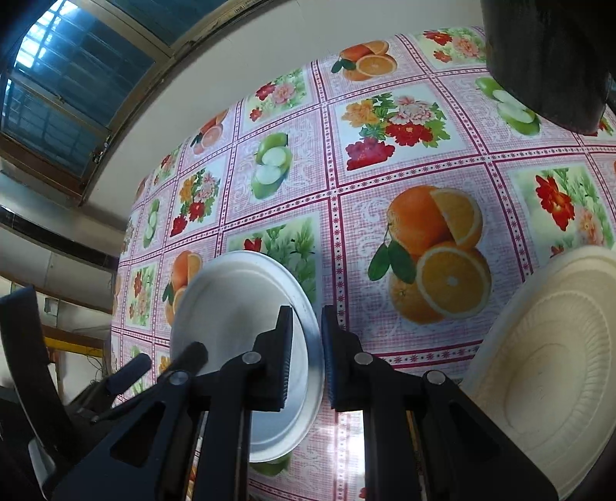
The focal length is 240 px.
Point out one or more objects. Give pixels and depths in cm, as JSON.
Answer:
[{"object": "white bowl", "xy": [231, 308], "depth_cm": 17.2}]

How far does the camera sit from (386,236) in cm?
14.6

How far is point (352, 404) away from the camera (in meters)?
0.065

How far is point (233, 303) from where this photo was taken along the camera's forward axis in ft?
0.559

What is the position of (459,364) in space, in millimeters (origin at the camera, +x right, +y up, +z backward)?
(85, -61, -100)

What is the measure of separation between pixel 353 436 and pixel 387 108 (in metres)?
0.256

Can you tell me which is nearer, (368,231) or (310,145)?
(368,231)

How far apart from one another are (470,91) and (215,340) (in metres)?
0.311

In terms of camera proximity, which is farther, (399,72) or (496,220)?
(399,72)

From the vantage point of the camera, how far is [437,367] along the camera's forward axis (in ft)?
0.350

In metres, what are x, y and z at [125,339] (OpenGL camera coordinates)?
(-0.288, -0.137, -0.281)

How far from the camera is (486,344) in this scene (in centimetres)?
9.6

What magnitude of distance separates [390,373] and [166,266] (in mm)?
285

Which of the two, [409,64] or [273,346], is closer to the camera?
[273,346]

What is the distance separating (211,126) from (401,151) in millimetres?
290

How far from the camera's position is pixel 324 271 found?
160mm

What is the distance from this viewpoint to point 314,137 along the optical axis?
205mm

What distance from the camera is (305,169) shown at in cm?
19.6
